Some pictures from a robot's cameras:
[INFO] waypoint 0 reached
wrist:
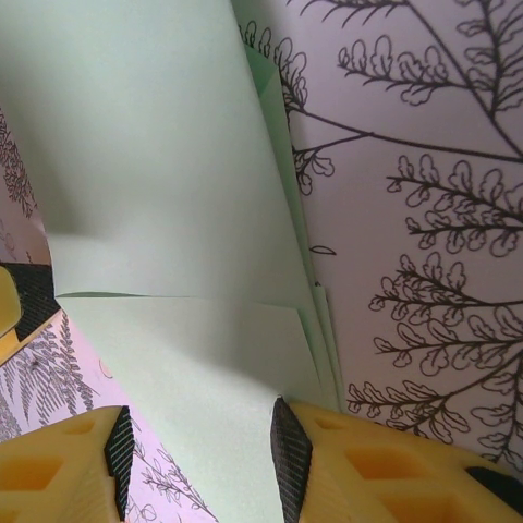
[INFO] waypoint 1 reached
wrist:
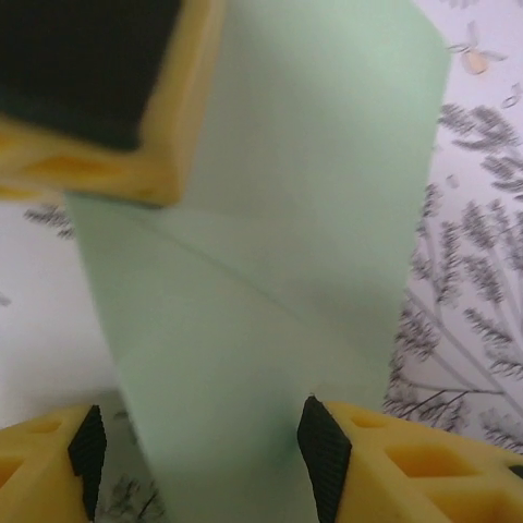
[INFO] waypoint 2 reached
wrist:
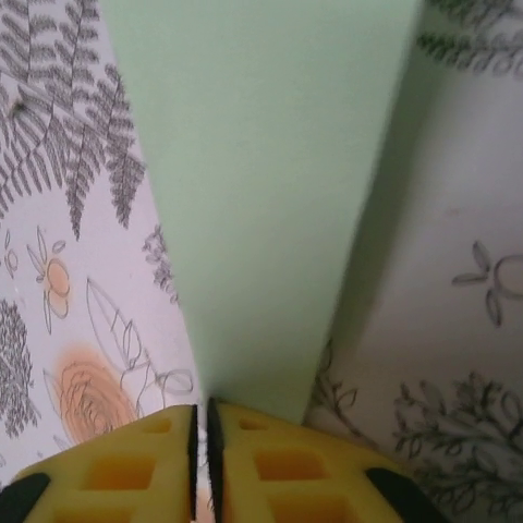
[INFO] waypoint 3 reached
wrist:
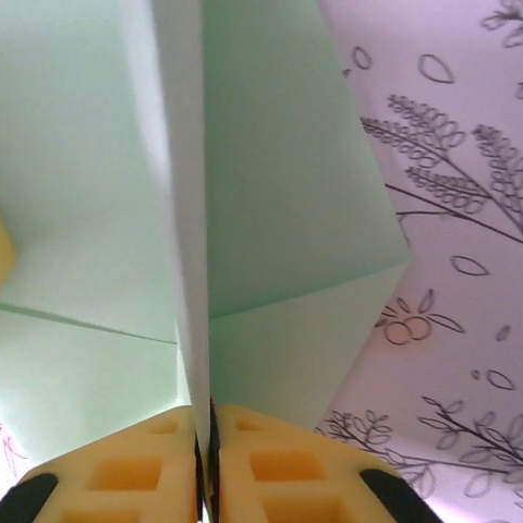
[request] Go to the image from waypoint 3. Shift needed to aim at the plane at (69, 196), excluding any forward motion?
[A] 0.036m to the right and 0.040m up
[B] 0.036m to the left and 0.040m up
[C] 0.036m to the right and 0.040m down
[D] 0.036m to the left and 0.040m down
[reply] B
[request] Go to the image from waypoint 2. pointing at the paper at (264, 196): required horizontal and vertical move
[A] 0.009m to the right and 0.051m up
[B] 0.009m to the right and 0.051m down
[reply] A
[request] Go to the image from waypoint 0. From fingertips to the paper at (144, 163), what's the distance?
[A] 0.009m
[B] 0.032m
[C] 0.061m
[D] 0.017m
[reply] C
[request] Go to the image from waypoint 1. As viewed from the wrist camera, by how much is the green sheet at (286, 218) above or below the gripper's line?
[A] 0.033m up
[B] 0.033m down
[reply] A
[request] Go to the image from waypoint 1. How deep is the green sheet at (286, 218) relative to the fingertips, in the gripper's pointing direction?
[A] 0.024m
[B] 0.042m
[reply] B
